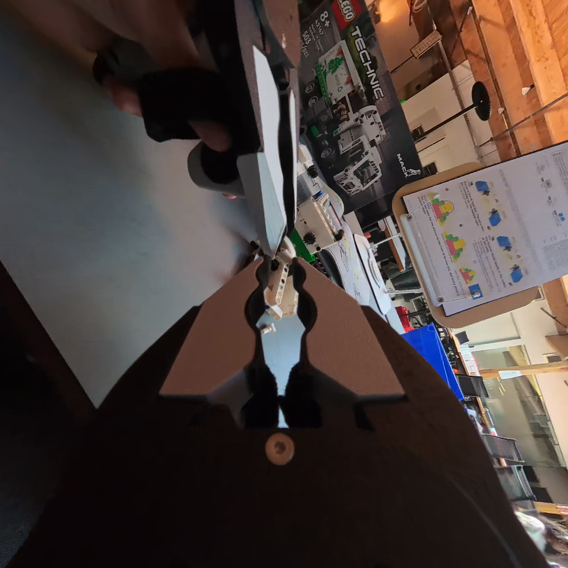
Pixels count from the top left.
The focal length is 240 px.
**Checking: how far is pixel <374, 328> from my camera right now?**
84 millimetres

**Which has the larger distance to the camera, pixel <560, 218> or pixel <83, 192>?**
pixel <560, 218>

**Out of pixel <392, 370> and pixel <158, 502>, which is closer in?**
pixel <158, 502>

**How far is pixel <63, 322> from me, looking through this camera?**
107 millimetres

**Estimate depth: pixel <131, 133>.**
169 millimetres

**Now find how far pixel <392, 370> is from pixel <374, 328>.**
18 millimetres

